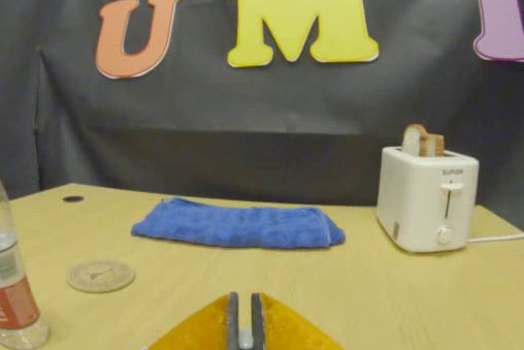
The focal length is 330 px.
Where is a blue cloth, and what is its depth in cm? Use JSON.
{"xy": [185, 222], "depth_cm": 53.2}
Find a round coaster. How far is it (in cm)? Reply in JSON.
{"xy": [97, 276], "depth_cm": 35.1}
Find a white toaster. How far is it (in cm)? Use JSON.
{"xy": [427, 183], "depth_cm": 41.1}
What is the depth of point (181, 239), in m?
0.49
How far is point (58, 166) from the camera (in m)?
0.96
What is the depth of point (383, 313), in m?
0.28
